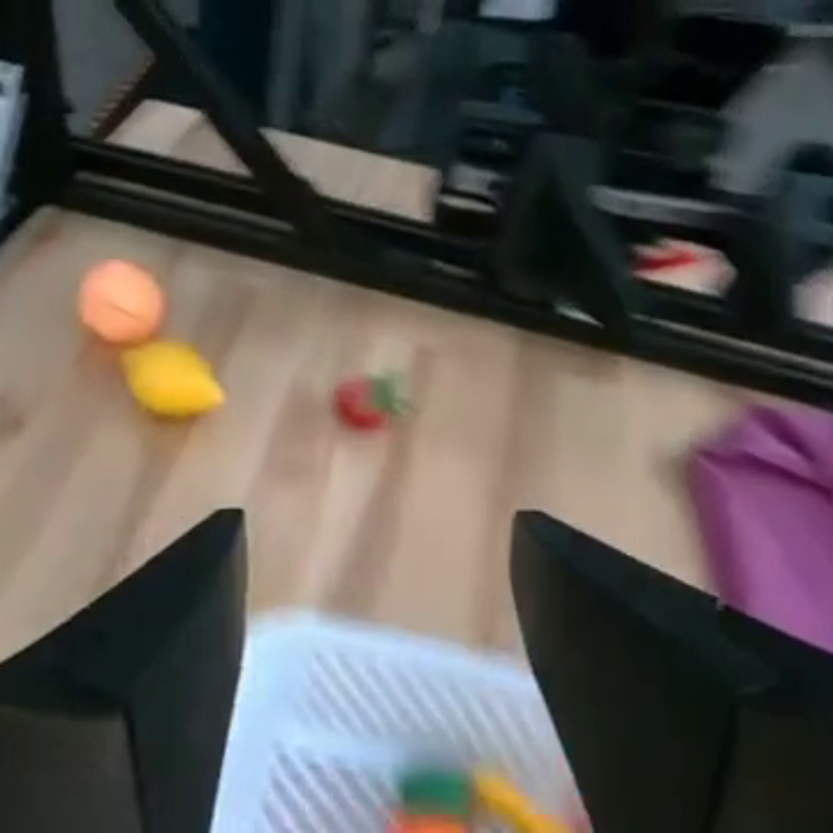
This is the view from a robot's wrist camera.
Prompt: Give your best guess for how wide the lemon near (170, 378) is. Answer in millimetres. Roughly is fine. Tell me briefly.
Response: Looks like 47 mm.

Prompt: From where this photo was taken, how far away is the tub near (378, 741), in millimetres? Roughly is fine. Tell me briefly.
Response: Roughly 332 mm.

Prompt: I'd like the distance from the camera to the berry near (366, 403). Answer in millimetres. Roughly is fine. Tell me briefly.
Response: That's 456 mm.

